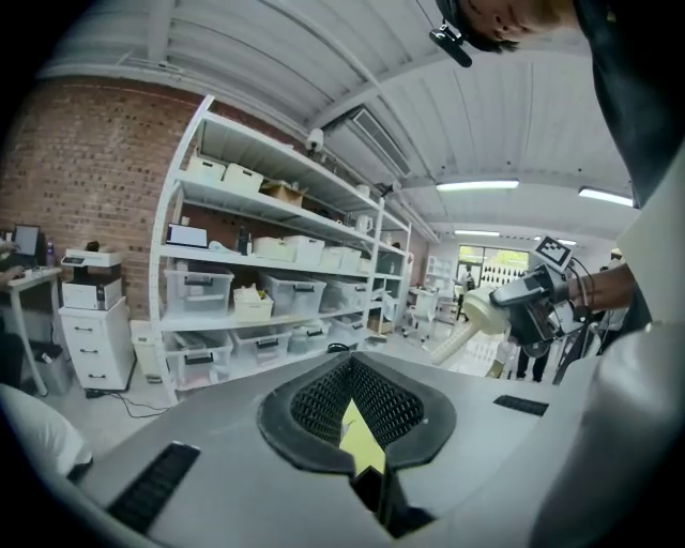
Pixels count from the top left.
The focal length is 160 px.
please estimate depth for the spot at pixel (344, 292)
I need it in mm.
1629 millimetres
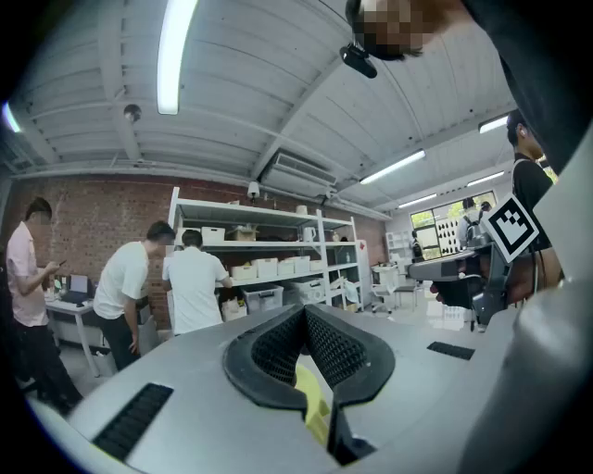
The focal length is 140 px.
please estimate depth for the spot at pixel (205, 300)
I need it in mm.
796 millimetres
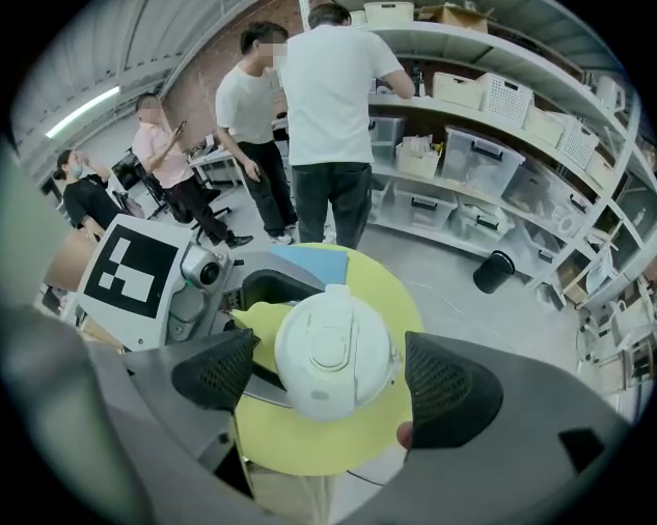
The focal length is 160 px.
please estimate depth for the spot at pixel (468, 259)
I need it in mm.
1058 millimetres
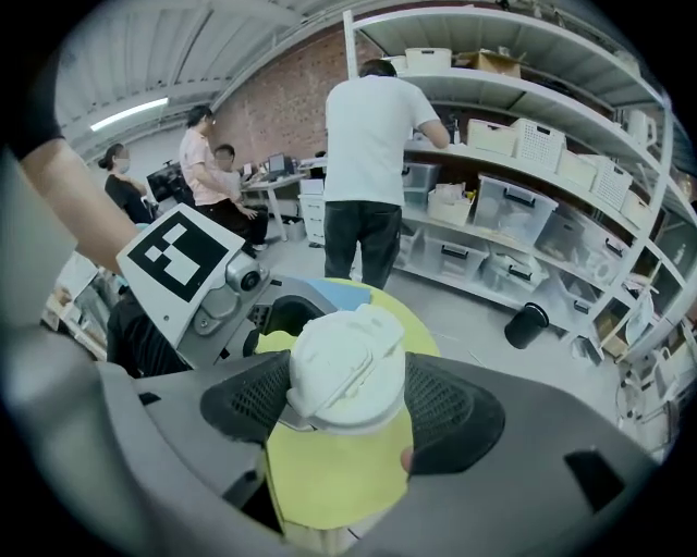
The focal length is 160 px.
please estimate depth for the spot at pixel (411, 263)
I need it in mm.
1218 millimetres
